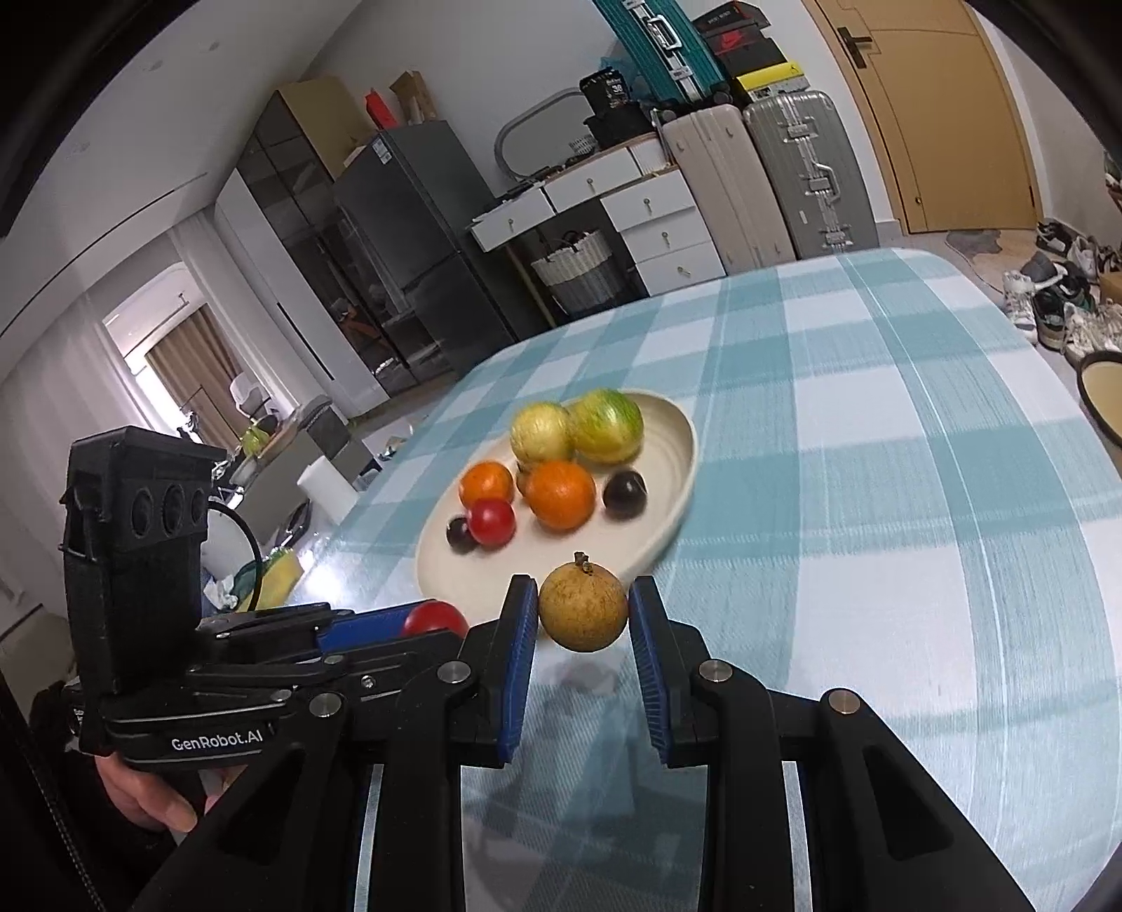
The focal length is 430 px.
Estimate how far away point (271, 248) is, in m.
2.212
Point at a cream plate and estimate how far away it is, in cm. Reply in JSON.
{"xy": [666, 457], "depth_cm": 26.9}
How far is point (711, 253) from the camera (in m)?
1.614
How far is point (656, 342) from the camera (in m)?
0.429
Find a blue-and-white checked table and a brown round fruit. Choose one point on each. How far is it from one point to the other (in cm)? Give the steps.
Blue-and-white checked table: at (911, 492), depth ≈ 16.5 cm
Brown round fruit: at (583, 610), depth ≈ 11.8 cm
Gap across the image ≈ 16.3 cm
Depth gap = 16.5 - 11.8 = 4.7 cm
Total distance = √(gap across the image² + depth gap²) = √(16.3² + 4.7²) = 17.0 cm
